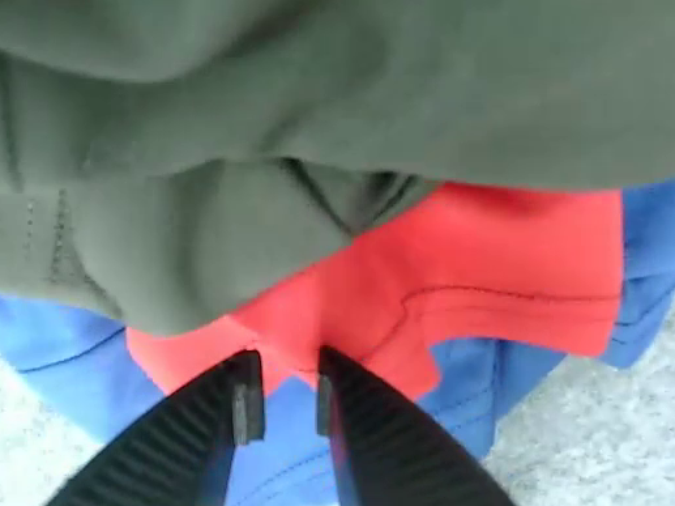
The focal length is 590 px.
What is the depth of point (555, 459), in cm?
21.7
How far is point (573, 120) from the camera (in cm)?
8.0
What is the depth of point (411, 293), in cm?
14.6
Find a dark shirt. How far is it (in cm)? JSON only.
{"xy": [274, 110], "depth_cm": 8.6}
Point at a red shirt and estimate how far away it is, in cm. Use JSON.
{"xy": [468, 293], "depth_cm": 14.7}
